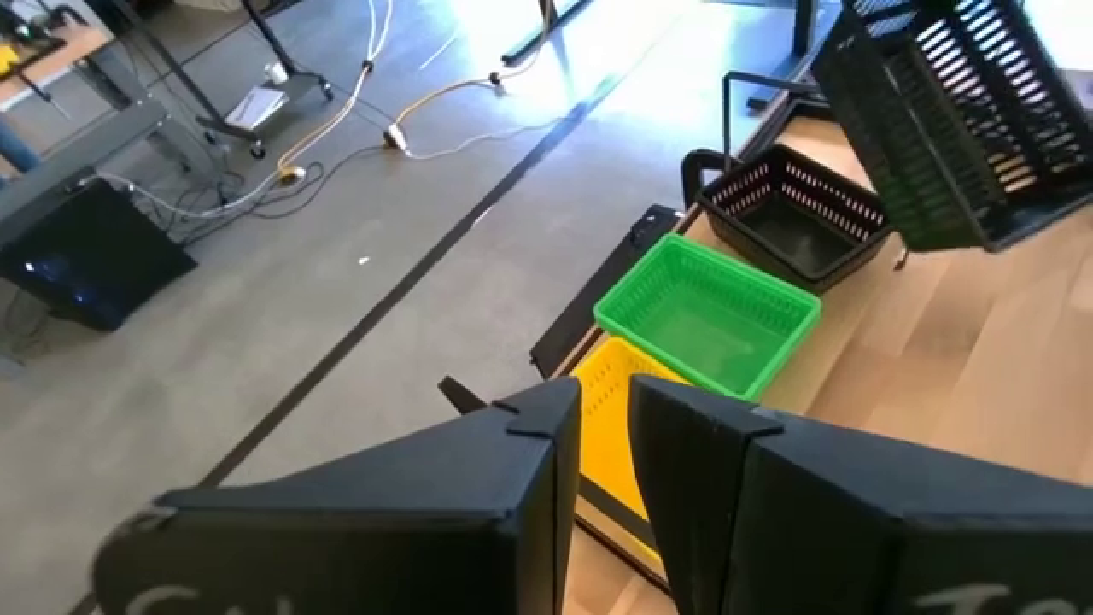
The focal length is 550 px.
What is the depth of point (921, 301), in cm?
54.5
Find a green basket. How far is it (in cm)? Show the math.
Pixel: (714, 316)
Edge pixels: (622, 279), (790, 355)
Apparent size = √((790 − 622)² + (355 − 279)²) = 184 px
Real size ≈ 16.1 cm
Depth = focal length × real size ÷ apparent size = 550 × 16.1 ÷ 184 = 48.1 cm
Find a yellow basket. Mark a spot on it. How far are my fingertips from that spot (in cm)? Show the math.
Where the fingertips would meet: pixel (602, 410), depth ≈ 11.0 cm
Yellow basket: pixel (617, 359), depth ≈ 49.5 cm
Ahead = object depth − fingertip depth = 49.5 − 11.0 = 38.5 cm
Right of the fingertips ≈ 4.9 cm
Down from the fingertips ≈ 2.2 cm
Distance = √(ahead² + right² + down²) = √(38.5² + 4.9² + 2.2²) = 38.9 cm
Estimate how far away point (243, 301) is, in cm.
207.7
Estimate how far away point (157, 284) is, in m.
2.180
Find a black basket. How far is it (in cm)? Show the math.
Pixel: (798, 219)
Edge pixels: (721, 177), (868, 259)
Apparent size = √((868 − 721)² + (259 − 177)²) = 168 px
Real size ≈ 16.3 cm
Depth = focal length × real size ÷ apparent size = 550 × 16.3 ÷ 168 = 53.4 cm
